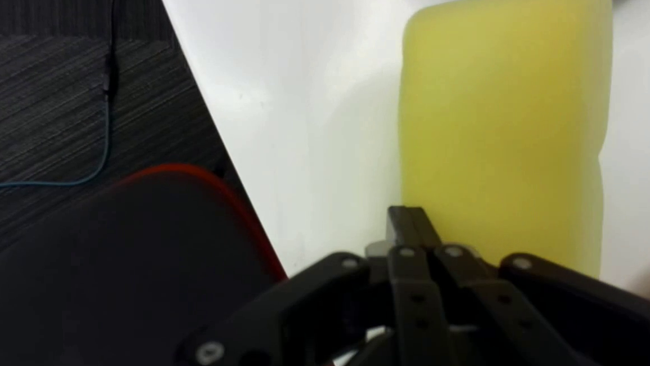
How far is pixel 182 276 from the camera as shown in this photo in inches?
20.60

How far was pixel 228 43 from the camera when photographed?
245 millimetres

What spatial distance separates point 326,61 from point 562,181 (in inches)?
5.93

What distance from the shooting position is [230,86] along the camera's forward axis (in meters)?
0.24

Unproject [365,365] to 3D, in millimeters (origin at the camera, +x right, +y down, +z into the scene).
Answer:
(8, 38, 85)

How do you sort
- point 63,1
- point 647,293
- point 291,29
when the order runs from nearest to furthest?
point 291,29
point 647,293
point 63,1

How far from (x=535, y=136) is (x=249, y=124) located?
0.507 feet

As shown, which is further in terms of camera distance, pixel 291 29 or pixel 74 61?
pixel 74 61

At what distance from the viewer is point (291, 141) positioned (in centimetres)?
25.0

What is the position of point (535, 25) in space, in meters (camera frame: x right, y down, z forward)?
(0.080, -0.060, 0.156)

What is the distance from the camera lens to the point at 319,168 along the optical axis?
252 mm

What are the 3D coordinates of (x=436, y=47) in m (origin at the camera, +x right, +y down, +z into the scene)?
(0.045, -0.055, 0.166)

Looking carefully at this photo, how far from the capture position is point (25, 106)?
2.982ft

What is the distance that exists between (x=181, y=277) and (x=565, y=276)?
48.9cm

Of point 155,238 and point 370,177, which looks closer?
point 370,177

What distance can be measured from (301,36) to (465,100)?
0.408ft

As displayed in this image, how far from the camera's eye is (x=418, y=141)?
16.9cm

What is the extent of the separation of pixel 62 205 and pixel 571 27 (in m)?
1.02

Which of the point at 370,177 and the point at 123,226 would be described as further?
the point at 123,226

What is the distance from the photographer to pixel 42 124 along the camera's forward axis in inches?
35.96

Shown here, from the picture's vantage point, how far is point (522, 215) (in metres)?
0.16

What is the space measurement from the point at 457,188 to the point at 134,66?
0.94 meters

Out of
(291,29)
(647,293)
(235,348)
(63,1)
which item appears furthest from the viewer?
(63,1)
